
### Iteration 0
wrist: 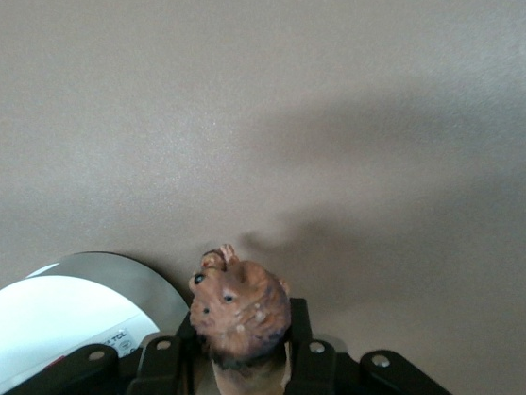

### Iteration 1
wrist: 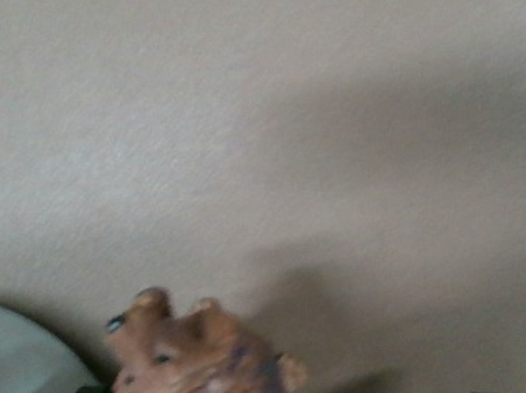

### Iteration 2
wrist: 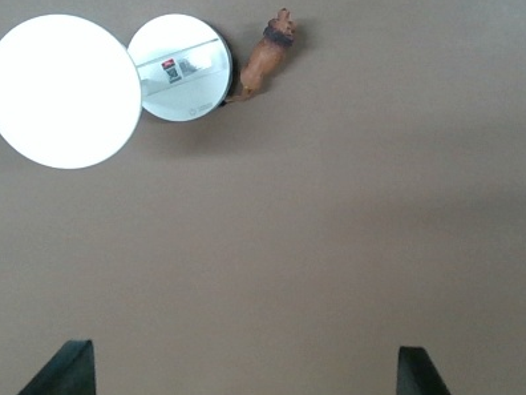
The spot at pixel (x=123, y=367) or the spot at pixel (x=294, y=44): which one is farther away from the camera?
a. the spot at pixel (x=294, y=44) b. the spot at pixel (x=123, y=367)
b
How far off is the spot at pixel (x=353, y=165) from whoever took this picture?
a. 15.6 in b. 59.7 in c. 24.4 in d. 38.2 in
c
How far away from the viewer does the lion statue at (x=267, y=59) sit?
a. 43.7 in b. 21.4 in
b
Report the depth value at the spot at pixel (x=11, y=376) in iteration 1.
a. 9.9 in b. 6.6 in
b
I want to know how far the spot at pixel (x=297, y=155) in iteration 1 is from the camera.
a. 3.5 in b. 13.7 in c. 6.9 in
c
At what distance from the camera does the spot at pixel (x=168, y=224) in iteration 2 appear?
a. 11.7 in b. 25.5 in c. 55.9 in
b
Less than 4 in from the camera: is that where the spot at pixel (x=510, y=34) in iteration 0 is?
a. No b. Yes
a
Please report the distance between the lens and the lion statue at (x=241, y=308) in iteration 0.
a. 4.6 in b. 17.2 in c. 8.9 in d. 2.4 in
a
